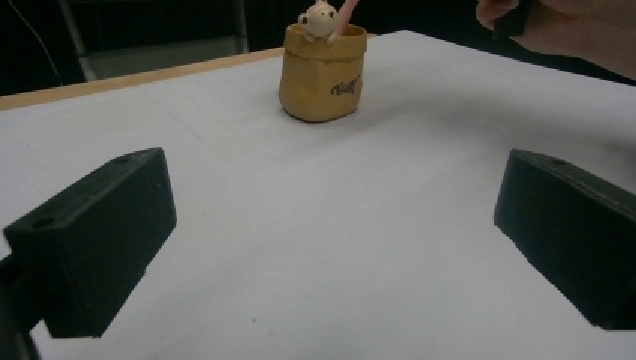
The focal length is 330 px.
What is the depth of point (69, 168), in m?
0.23
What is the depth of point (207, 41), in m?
1.68
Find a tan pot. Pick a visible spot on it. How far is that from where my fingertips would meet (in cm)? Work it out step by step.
Where the fingertips would meet: pixel (333, 166), depth: about 10.8 cm
Tan pot: pixel (321, 80), depth: about 28.8 cm
Forward = object depth - fingertip depth = 28.8 - 10.8 = 18.0 cm
Right of the fingertips: about -0.2 cm
Down from the fingertips: about -8.4 cm
Total distance = sqrt(forward^2 + right^2 + down^2) = sqrt(18.0^2 + (-0.2)^2 + (-8.4)^2) = 19.9 cm
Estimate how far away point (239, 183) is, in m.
0.23
